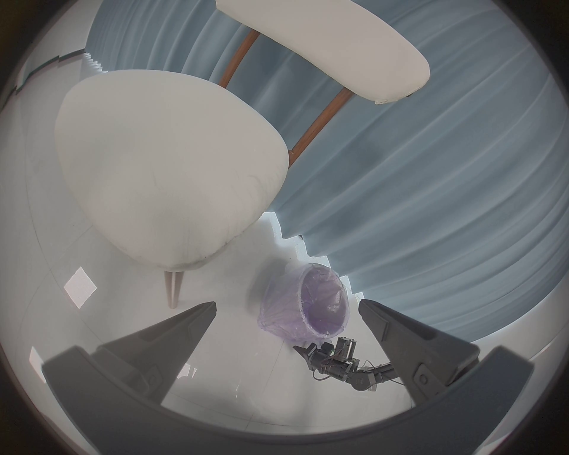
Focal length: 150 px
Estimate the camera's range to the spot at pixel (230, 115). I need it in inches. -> 9 inches
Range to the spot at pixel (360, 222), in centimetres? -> 56 centimetres
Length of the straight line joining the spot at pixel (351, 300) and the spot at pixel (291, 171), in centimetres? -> 86 centimetres
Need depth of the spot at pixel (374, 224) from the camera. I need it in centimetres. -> 52 centimetres
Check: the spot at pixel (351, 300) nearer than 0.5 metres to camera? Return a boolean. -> false
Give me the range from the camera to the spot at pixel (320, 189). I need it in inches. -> 23 inches
